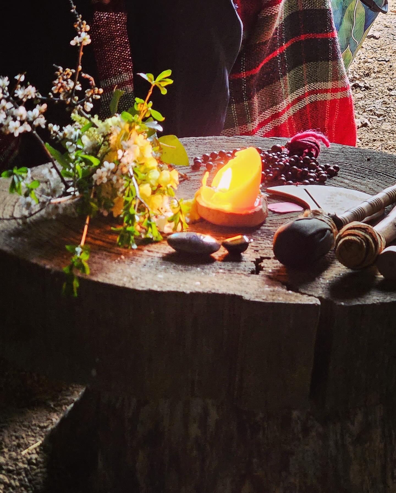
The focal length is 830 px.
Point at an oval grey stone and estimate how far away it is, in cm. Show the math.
Position in the image: (193, 243)
Edges: (167, 240), (219, 247)
Apparent size = sqrt((219 - 167)^2 + (247 - 240)^2) = 52 px
True size: about 5.7 cm
Depth = focal length * true size / apparent size = 830 * 5.7 / 52 = 91.0 cm
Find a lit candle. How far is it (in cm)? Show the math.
Position in the image: (234, 193)
Edges: (217, 223), (256, 150)
Apparent size = sqrt((256 - 217)^2 + (223 - 150)^2) = 83 px
True size: about 9.9 cm
Depth = focal length * true size / apparent size = 830 * 9.9 / 83 = 99.0 cm
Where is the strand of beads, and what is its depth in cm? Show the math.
Position in the image: (276, 166)
Edges: (195, 157), (337, 172)
Apparent size = sqrt((337 - 195)^2 + (172 - 157)^2) = 143 px
True size: about 19.4 cm
Depth = focal length * true size / apparent size = 830 * 19.4 / 143 = 112.6 cm
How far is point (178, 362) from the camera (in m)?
0.896
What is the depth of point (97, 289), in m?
0.876
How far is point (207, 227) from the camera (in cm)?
99.2
